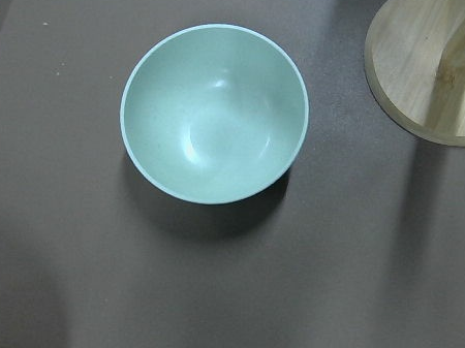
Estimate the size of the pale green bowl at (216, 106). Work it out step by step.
True size ≈ 13.3 cm
Opposite edges: (120, 114), (307, 114)
Size in pixels = 307 − 120 = 187 px
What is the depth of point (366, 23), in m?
0.413
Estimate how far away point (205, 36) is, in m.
0.360
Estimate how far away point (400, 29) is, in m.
0.400
